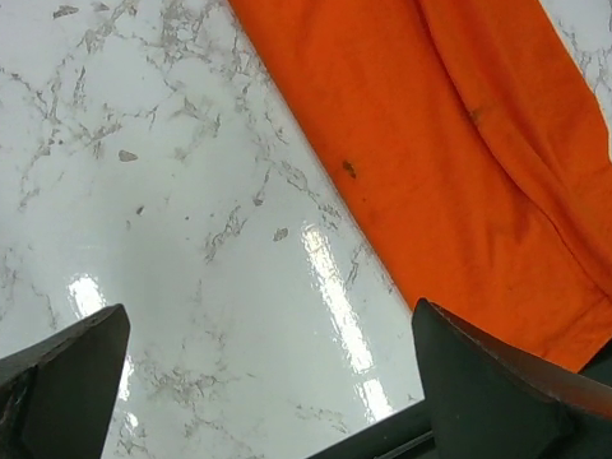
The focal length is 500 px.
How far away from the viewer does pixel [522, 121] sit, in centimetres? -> 35.6
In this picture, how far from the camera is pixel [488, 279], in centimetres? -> 34.5
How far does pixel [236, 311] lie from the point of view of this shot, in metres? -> 0.306
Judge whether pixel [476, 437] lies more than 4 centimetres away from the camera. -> Yes.
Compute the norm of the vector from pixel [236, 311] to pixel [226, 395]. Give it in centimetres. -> 5.2
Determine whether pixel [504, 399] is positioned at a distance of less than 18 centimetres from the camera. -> Yes.
